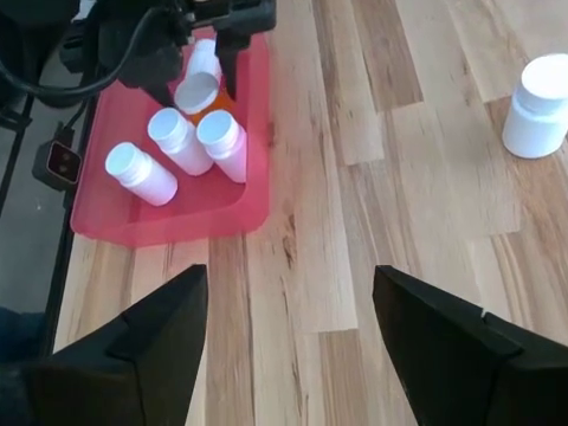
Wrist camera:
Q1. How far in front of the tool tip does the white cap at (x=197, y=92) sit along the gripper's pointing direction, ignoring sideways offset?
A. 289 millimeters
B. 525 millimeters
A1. A

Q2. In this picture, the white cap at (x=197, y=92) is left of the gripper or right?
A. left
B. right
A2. A

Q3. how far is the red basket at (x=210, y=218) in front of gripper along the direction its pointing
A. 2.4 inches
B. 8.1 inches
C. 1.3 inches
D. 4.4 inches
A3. B

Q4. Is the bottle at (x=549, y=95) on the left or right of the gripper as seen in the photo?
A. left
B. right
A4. B

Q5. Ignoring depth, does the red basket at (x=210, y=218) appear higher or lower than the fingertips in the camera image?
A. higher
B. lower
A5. A

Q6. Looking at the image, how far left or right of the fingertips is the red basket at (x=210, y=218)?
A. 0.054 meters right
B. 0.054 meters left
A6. B

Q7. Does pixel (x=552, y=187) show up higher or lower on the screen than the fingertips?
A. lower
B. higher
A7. B

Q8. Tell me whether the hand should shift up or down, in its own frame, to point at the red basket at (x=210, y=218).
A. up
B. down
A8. B

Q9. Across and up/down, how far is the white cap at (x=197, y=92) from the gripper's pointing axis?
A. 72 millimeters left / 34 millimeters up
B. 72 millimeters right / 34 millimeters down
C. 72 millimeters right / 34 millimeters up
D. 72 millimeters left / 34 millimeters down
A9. A

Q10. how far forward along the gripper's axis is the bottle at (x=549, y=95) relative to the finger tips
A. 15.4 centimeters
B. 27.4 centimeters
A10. A

